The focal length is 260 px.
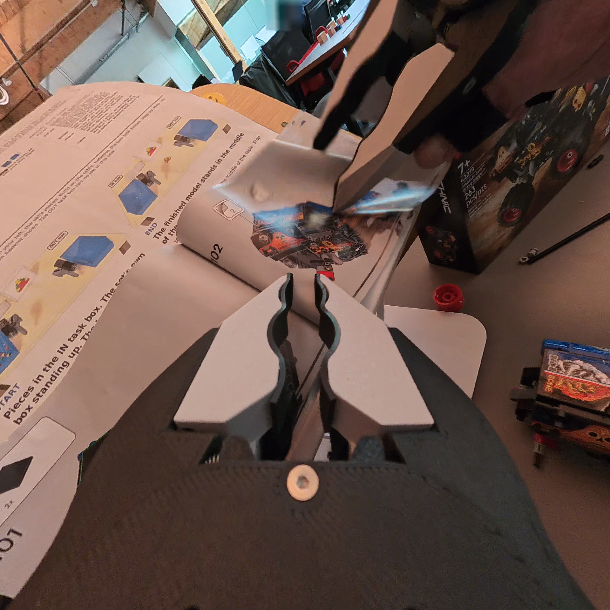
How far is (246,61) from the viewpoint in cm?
482.3

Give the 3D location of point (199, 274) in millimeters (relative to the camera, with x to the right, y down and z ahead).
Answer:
(-65, -19, 158)

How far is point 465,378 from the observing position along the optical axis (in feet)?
0.858

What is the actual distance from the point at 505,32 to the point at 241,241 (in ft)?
0.485

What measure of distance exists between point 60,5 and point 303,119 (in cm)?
671.3

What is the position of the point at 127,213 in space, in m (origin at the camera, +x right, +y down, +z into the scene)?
(-0.127, -0.066, 0.183)

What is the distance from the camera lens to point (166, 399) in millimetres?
69

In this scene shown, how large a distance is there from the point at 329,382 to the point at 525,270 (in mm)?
327

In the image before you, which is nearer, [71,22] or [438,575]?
[438,575]

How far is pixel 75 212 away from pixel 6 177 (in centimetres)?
8.8

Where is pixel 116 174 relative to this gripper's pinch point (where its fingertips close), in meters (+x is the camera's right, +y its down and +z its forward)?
(-0.143, -0.084, 0.043)

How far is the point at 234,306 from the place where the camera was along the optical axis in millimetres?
153

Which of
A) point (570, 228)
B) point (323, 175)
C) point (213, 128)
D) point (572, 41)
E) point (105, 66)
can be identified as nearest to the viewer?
point (572, 41)

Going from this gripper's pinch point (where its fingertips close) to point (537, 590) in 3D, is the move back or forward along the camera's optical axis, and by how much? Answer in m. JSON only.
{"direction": "back", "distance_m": 0.114}

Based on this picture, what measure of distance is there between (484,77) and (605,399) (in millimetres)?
176

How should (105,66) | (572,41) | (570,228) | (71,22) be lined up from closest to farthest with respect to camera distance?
(572,41), (570,228), (71,22), (105,66)

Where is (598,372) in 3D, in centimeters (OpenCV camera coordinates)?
(16.9, 3.9, 14.8)

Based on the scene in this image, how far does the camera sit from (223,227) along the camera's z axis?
0.161 m

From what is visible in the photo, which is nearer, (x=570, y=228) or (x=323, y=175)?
(x=323, y=175)

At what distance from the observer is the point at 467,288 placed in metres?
0.315

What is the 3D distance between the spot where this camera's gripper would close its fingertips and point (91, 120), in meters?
0.251

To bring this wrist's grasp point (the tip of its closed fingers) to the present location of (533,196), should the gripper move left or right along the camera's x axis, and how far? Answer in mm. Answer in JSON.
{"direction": "right", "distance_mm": 258}

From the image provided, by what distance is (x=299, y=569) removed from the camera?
0.039 m

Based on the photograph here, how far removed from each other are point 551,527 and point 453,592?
0.243 metres

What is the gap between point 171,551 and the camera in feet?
0.135

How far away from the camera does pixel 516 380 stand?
0.239m
